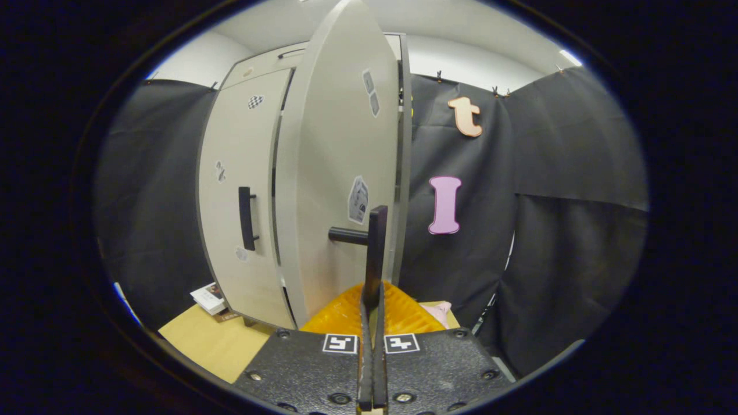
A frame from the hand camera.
> In terms of depth, which comes first from the camera: point (x=266, y=189) or point (x=506, y=297)?
point (x=266, y=189)
> What is the distance between the camera and point (x=430, y=257)?
911 millimeters
> For this photo, is point (x=267, y=229) or point (x=447, y=113) closer to the camera?
point (x=267, y=229)
> What is the Euclidean distance between point (x=266, y=189) and point (x=430, y=257)?
856 millimeters
> Report the depth value at point (x=255, y=285).
379 millimeters
> For this image, determine the depth of point (x=467, y=177).
843 millimeters
> Roughly how far is point (x=506, y=297) from point (x=467, y=177) in the actual scene?
874 millimeters
